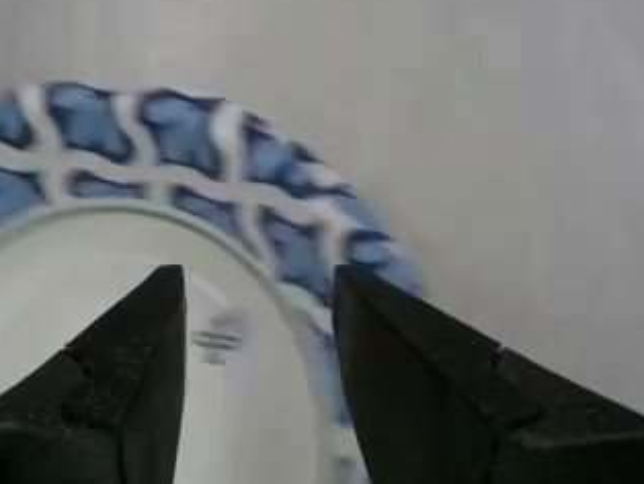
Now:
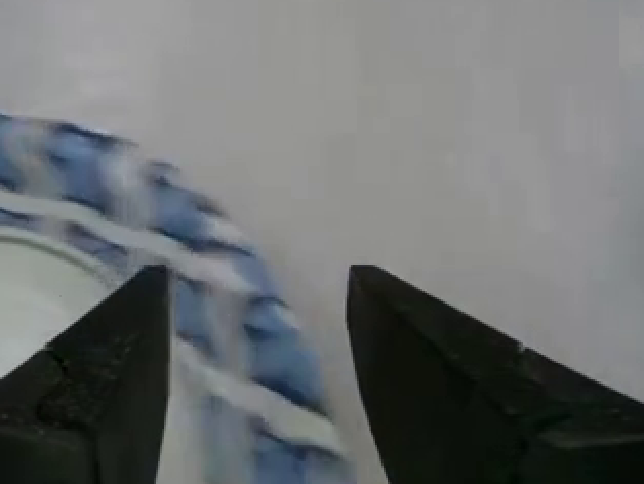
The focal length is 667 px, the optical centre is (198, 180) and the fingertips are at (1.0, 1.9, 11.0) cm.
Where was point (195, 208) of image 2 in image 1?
[293, 157]
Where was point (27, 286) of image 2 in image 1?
[139, 251]
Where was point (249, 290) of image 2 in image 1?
[354, 229]
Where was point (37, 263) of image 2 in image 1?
[148, 229]
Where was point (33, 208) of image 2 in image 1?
[139, 176]
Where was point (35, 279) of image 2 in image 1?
[147, 245]
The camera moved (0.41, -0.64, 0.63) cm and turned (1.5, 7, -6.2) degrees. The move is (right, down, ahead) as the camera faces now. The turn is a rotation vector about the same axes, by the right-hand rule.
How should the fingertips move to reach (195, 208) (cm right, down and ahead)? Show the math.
Same point in image 1: (293, 157)
Lens distortion: small
Without the rotation = (293, 157) rotated by (-1.5, -7, 6.2) degrees = (212, 181)
Disparity in y = 181 - 208 = -27 px
Pixels from centre = 181 - 180 = 1 px
Depth = (focal length · move down - pixels from centre · move ahead) / disparity = (667 · (-0.64) - 1 · 0.63) / (-27) = (-426.88 - 0.63) / (-27) = -427.51 / (-27) = 15.8 cm
Right of the camera = (x - centre x) · depth / focal length = (195 - 198) · 15.8 / 667 = -0.1 cm
Down from the camera = (y - centre y) · depth / focal length = (208 - 180) · 15.8 / 667 = 0.7 cm
From the fingertips = (right, down, depth) - fingertips = (-0.1, 0.7, 15.8) - (1.0, 1.9, 11.0) = (-1.1, -1.2, 4.8) cm
Would closing now pinch that exact spot? no
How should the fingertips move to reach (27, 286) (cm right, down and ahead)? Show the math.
Same point in image 1: (139, 251)
Lens distortion: small
Without the rotation = (139, 251) rotated by (-1.5, -7, 6.2) degrees = (47, 259)
Disparity in y = 259 - 286 = -27 px
Pixels from centre = 259 - 180 = 79 px
Depth = (focal length · move down - pixels from centre · move ahead) / disparity = (667 · (-0.64) - 79 · 0.63) / (-27) = (-426.88 - 49.77) / (-27) = -476.65 / (-27) = 17.7 cm
Right of the camera = (x - centre x) · depth / focal length = (27 - 198) · 17.7 / 667 = -4.5 cm
Down from the camera = (y - centre y) · depth / focal length = (286 - 180) · 17.7 / 667 = 2.8 cm
From the fingertips = (right, down, depth) - fingertips = (-4.5, 2.8, 17.7) - (1.0, 1.9, 11.0) = (-5.5, 0.9, 6.7) cm
Would closing now pinch that exact spot? no
